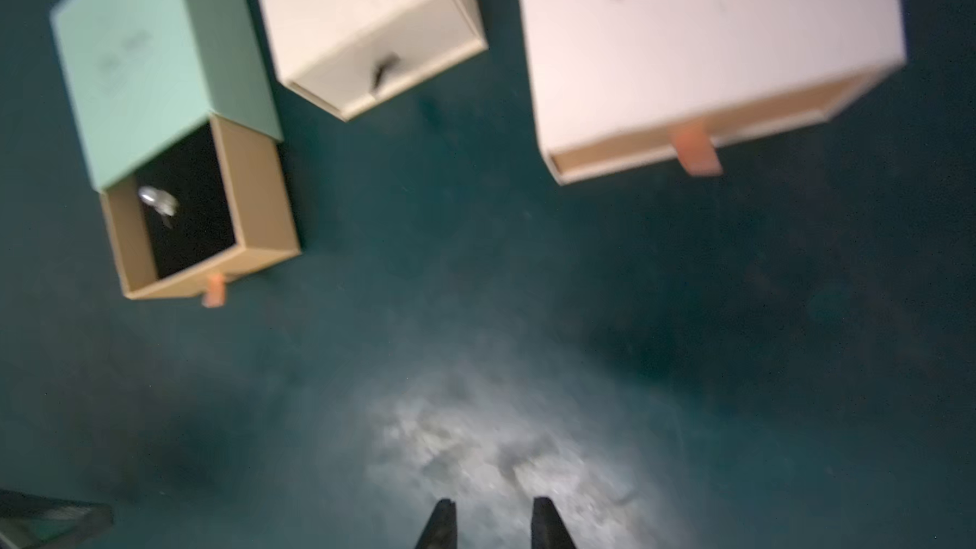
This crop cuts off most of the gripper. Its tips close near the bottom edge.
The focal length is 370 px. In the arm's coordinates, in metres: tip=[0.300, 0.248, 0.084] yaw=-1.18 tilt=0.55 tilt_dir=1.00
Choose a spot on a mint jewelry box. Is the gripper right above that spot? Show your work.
Mint jewelry box: pixel (161, 59)
Going straight down, the gripper lands at: (543, 435)
Gap right in the picture ≈ -0.177 m
Gap up in the picture ≈ 0.165 m
Picture right, in the arm's axes = (cos(yaw), sin(yaw)) = (cos(-1.18), sin(-1.18)) = (0.381, -0.925)
Picture up, in the arm's axes = (-sin(yaw), cos(yaw)) = (0.925, 0.381)
Move = gap right × picture right + gap up × picture up = -0.177 × (0.381, -0.925) + 0.165 × (0.925, 0.381) = (0.085, 0.227) m
Goal = tip + move = (0.300, 0.248) + (0.085, 0.227) = (0.385, 0.475) m
Distance to move = √(0.085² + 0.227²) = 0.242 m
Lined up (within 0.02 m)? 0.242 ≥ 0.02, so no
